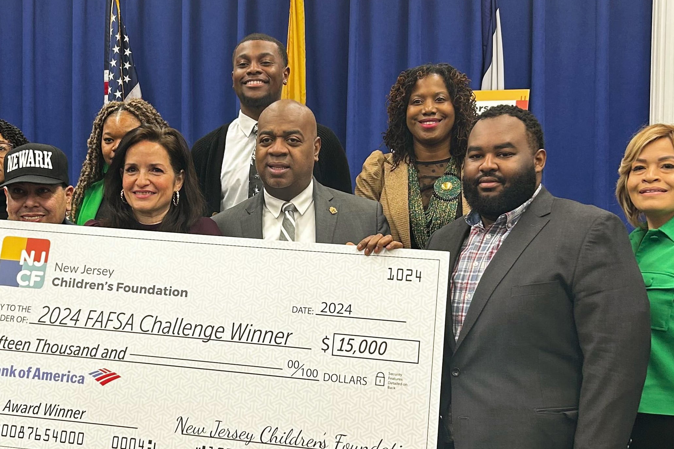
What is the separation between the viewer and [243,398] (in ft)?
5.76

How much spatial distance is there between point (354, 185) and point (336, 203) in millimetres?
2376

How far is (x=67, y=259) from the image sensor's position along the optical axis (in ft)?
5.99

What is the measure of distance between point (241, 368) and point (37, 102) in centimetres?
302

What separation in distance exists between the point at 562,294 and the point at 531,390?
0.20 meters

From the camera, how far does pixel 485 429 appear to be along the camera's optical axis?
5.37ft

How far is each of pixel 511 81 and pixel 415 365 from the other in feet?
8.86

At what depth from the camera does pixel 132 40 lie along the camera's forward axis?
4.21 meters

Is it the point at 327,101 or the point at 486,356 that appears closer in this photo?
the point at 486,356

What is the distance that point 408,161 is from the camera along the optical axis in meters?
2.30

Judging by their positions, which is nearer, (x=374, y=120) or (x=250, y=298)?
(x=250, y=298)

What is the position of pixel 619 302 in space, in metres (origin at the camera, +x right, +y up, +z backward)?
(0.55, -0.15, -1.62)

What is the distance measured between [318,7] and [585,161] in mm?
1563

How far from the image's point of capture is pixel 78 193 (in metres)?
2.59

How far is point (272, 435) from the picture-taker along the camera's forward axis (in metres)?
1.72

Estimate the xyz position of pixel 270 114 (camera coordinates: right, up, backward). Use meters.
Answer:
(-0.17, 0.27, -1.91)

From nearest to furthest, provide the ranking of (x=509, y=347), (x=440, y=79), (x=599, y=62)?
(x=509, y=347), (x=440, y=79), (x=599, y=62)

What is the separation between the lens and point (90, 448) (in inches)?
67.8

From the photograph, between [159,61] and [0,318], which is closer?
[0,318]

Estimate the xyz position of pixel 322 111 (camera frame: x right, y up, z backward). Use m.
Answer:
(-0.09, 0.60, -4.19)

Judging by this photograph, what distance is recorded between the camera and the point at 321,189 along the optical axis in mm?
1998

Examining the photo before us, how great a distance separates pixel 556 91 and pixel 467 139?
2050 mm

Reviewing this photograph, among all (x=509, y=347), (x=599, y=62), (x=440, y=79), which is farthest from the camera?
(x=599, y=62)
